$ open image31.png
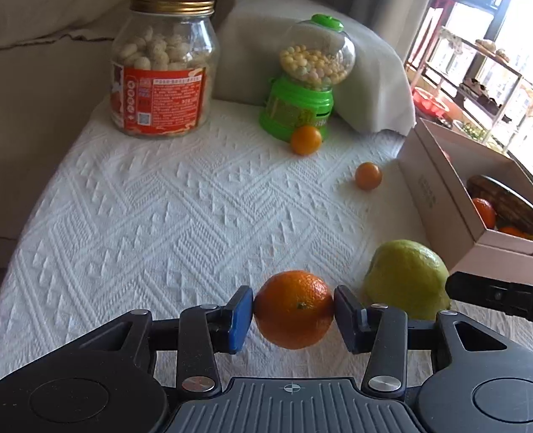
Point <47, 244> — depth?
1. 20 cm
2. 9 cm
1
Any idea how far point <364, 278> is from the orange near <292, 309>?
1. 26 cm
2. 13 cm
2
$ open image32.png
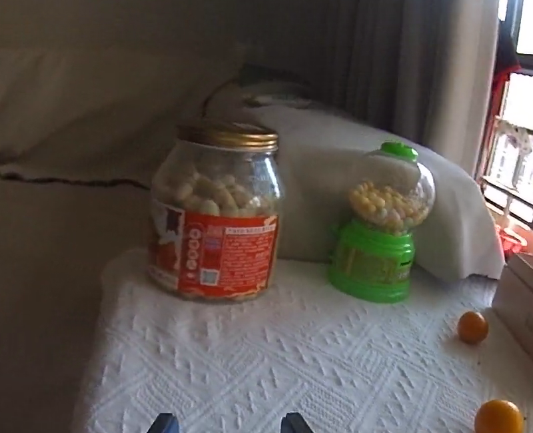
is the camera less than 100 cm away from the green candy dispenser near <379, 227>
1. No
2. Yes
2
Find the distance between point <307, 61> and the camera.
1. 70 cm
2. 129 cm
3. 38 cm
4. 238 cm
2
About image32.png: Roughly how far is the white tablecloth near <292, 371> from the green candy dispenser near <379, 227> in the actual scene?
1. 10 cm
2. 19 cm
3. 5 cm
2
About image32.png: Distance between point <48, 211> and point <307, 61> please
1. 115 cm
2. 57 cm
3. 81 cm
3
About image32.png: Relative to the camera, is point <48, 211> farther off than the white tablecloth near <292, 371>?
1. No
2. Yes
2
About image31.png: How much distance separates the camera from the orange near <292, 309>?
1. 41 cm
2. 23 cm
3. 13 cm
3
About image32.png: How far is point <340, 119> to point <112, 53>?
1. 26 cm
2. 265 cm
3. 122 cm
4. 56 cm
4
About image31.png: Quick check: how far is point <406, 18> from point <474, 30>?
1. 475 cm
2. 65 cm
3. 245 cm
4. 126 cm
3
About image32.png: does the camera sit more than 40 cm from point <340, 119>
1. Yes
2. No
1
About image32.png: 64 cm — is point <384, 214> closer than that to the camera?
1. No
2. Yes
2
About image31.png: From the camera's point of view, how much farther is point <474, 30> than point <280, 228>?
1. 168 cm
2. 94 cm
1
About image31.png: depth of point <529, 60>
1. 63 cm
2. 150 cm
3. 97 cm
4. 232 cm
2
